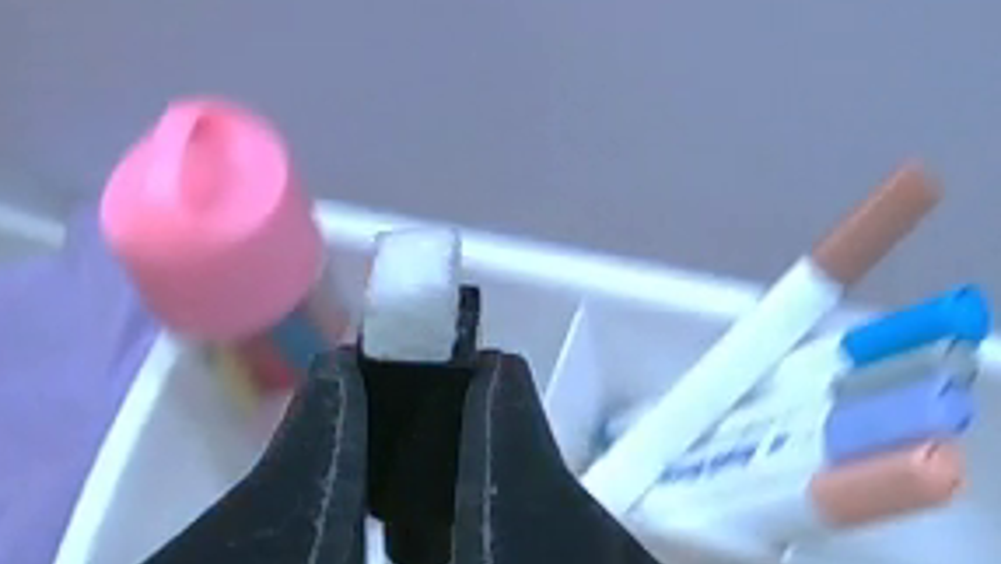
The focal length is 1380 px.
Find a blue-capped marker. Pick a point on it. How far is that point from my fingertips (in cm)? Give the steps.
Where the fingertips would meet: pixel (429, 389), depth ~ 14.9 cm
Blue-capped marker: pixel (946, 320), depth ~ 27.4 cm
Ahead = object depth - fingertip depth = 27.4 - 14.9 = 12.5 cm
Right of the fingertips ~ 9.8 cm
Down from the fingertips ~ 0.3 cm
Straight-line distance = sqrt(ahead**2 + right**2 + down**2) = sqrt(12.5**2 + 9.8**2 + 0.3**2) = 15.9 cm
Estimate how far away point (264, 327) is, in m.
0.300
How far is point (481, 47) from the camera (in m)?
0.474
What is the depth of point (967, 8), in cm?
37.0
